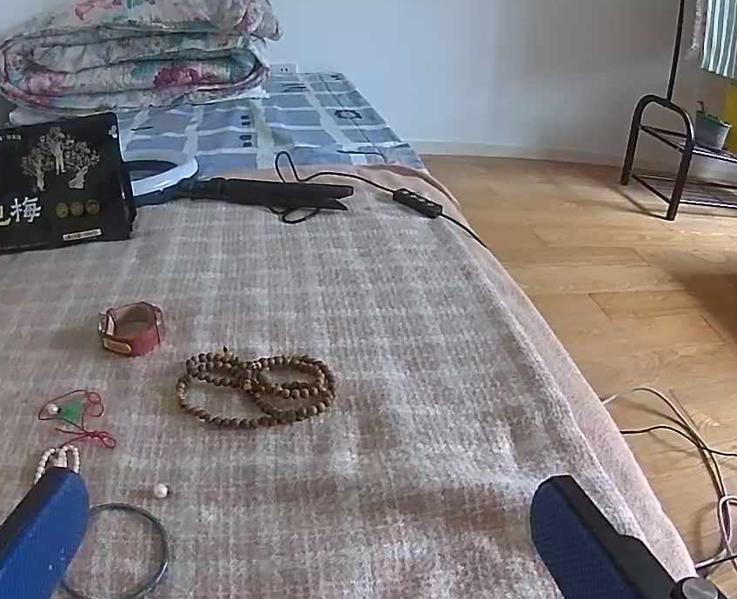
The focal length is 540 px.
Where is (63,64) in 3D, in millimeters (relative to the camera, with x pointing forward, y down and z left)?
(1098, -607, 752)

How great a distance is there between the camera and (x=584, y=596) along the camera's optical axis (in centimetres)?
7.9

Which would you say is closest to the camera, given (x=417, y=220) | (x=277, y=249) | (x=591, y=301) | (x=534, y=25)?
(x=277, y=249)

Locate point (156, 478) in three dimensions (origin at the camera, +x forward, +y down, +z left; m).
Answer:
(0.308, 0.114, 0.133)

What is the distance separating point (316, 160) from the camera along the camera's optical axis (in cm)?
87.5

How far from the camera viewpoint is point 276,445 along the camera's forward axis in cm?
34.5

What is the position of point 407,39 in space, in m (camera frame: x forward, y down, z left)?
(1.730, -0.913, -0.156)

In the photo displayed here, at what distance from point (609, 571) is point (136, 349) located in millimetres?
398

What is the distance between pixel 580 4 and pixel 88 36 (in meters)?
1.725

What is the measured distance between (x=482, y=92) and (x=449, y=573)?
6.235 ft

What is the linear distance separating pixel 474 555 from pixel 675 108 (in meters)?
1.784

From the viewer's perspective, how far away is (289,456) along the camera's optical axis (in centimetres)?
33.6

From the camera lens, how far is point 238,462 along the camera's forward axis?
12.86 inches

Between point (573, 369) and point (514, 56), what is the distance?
1.722 meters

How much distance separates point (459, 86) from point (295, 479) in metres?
1.824

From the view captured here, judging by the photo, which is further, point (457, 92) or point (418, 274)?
point (457, 92)

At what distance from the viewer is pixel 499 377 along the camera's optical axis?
0.413 meters

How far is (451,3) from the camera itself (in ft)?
5.510

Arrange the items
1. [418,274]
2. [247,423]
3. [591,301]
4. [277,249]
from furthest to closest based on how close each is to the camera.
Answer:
1. [591,301]
2. [277,249]
3. [418,274]
4. [247,423]

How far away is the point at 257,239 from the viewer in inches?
23.21

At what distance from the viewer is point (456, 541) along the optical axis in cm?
29.0

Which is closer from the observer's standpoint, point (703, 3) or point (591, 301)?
point (591, 301)

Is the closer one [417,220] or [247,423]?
[247,423]
